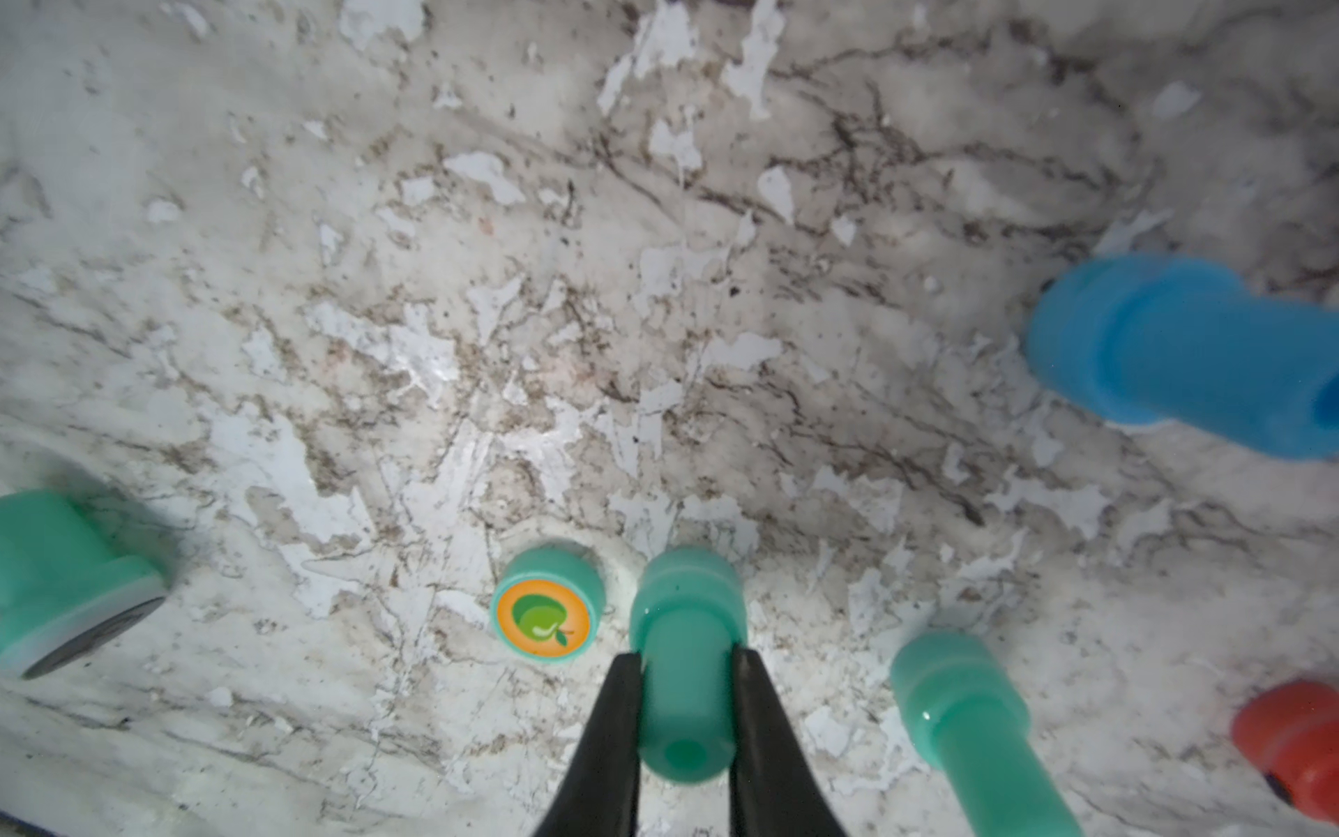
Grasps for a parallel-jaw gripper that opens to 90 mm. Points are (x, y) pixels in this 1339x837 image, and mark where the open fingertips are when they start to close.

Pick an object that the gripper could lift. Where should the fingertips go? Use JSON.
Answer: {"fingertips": [[457, 561], [640, 633]]}

